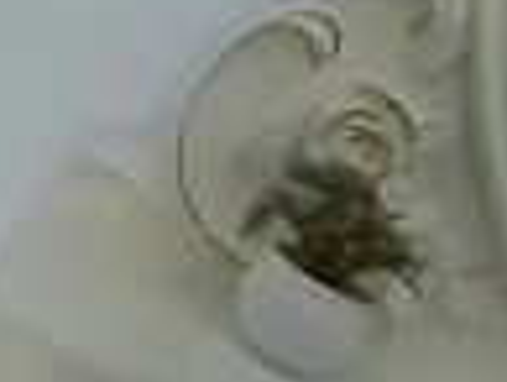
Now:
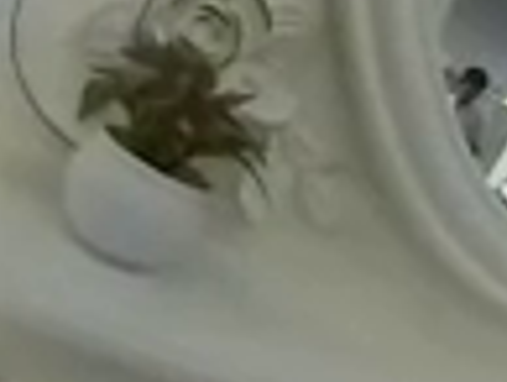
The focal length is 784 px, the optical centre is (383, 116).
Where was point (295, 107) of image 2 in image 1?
[437, 216]
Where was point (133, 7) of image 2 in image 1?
[290, 130]
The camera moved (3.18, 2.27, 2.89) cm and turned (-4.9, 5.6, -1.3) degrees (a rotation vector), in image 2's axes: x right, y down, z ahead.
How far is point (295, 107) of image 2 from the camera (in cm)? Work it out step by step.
Same point in image 1: (437, 216)
Lens distortion: small
Corrected for the turn = (437, 216) rotated by (4.9, -5.6, 1.3) degrees = (359, 149)
Disparity in x = 359 − 295 = 64 px
Pixels from centre = 359 − 383 = -24 px
Depth = (focal length × move right − pixels from centre × move ahead) / disparity = (784 × 3.18 − (-24) × 2.89) / 64 = (2493.12 − (-69.36)) / 64 = 2562.48 / 64 = 40.0 cm
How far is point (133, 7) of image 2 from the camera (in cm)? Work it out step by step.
Same point in image 1: (290, 130)
Lens distortion: too large to triangulate
Estimated depth ≈ 35.8 cm
